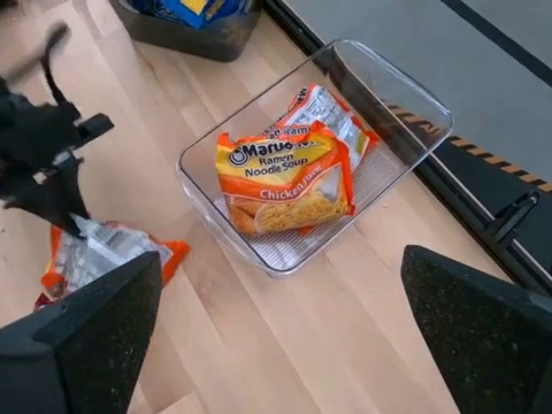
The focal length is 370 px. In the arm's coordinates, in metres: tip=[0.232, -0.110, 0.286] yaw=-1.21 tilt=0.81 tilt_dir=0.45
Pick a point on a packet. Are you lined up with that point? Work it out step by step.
Packet: at (286, 174)
Going straight down, the gripper lands at: (283, 351)
Offset right in the image ≈ 0.009 m
Offset up in the image ≈ 0.157 m
Image right, in the arm's axes = (cos(yaw), sin(yaw)) = (cos(-1.21), sin(-1.21)) = (0.353, -0.936)
Image up, in the arm's axes = (-sin(yaw), cos(yaw)) = (0.936, 0.353)
Move = offset right × image right + offset up × image up = 0.009 × (0.353, -0.936) + 0.157 × (0.936, 0.353) = (0.150, 0.047) m
Target = tip + move = (0.232, -0.110) + (0.150, 0.047) = (0.382, -0.063) m
Distance to move = √(0.150² + 0.047²) = 0.157 m
Lined up (within 0.02 m)? 0.157 ≥ 0.02, so no
